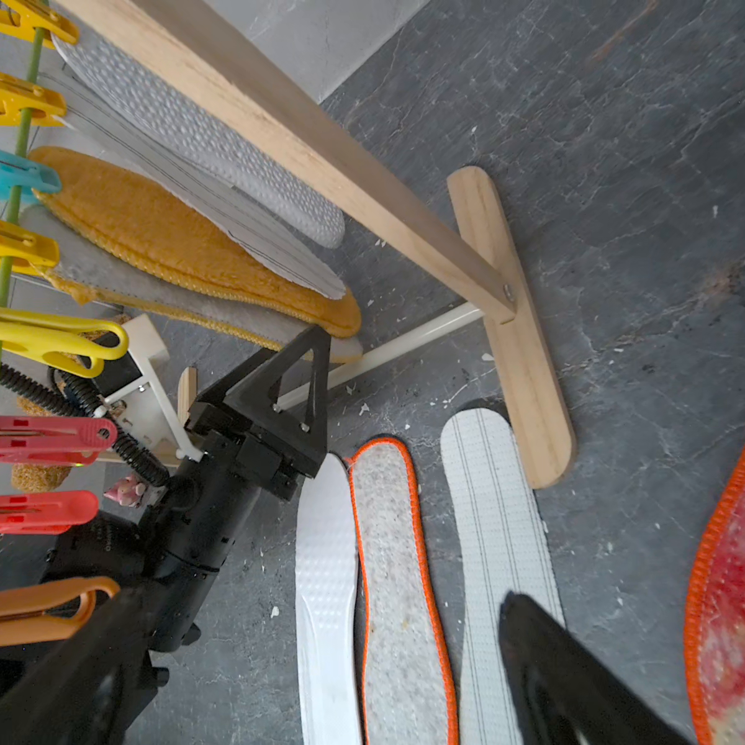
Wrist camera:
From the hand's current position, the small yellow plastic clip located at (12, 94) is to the left.
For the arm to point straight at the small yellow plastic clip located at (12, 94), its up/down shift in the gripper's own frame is 4 in up.
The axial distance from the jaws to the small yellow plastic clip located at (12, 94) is 7 in.
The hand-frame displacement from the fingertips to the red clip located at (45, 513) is 4 in to the left, 1 in down and 2 in forward.
